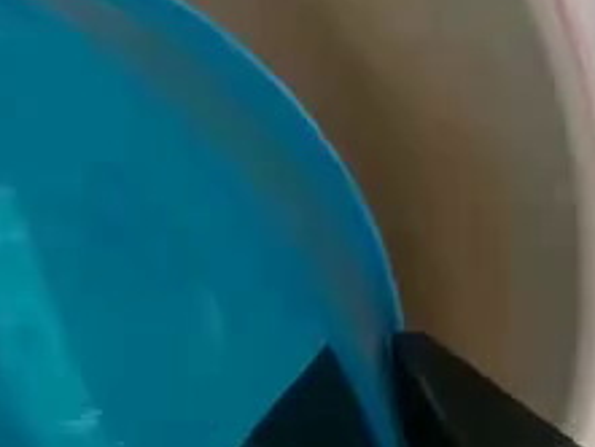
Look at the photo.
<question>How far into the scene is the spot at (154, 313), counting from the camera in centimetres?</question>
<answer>14.2 cm.</answer>
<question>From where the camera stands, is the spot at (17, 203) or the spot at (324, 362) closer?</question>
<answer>The spot at (324, 362).</answer>
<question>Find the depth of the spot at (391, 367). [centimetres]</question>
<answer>9.5 cm.</answer>
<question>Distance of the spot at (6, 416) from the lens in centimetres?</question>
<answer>14.2 cm.</answer>
